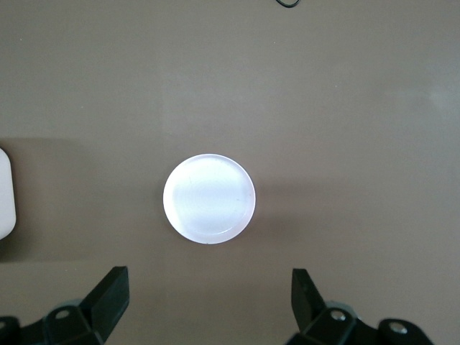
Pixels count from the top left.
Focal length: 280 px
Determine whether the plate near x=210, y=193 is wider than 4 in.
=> yep
